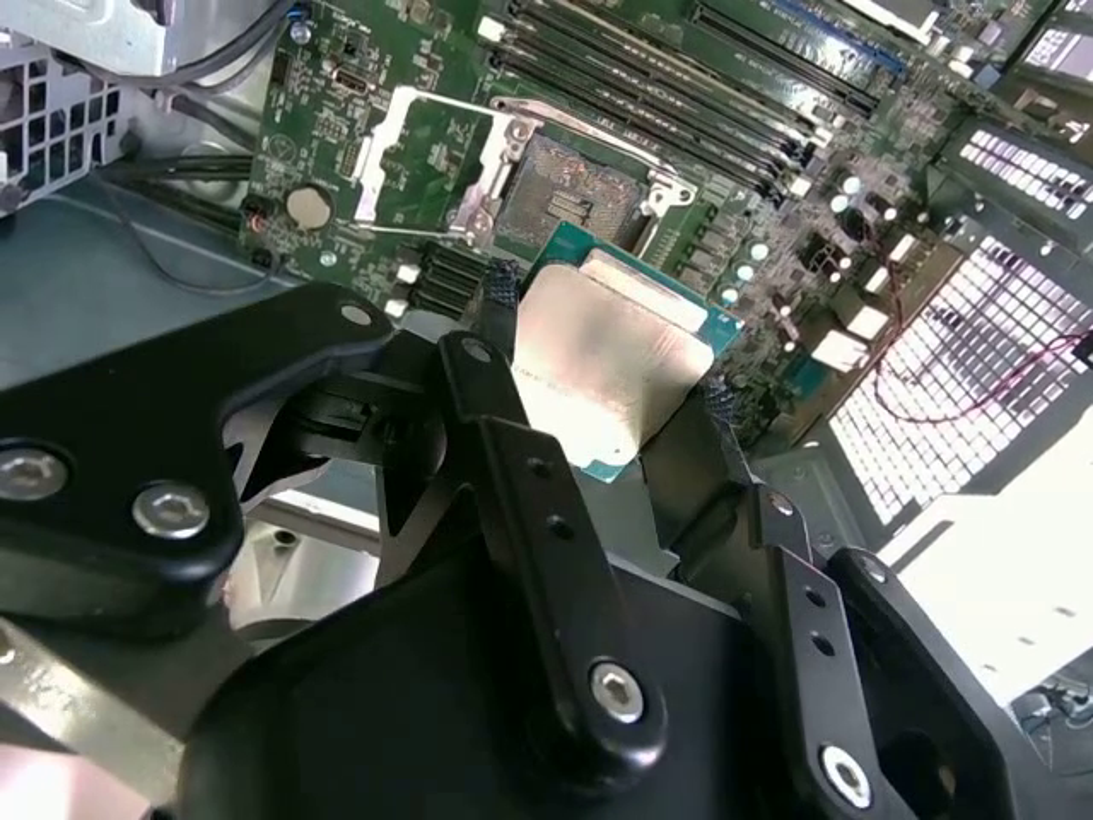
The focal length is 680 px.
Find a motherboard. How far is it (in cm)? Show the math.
Location: (745, 144)
Edge pixels: (245, 222), (933, 222)
Apparent span = 933 − 245 = 688 px
Actual span ≈ 32.5 cm
Distance from the camera = focal length × actual span ÷ apparent span = 680 × 32.5 ÷ 688 = 32.1 cm
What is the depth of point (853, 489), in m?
0.311
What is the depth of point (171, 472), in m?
0.066
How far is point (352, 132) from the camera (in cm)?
30.5
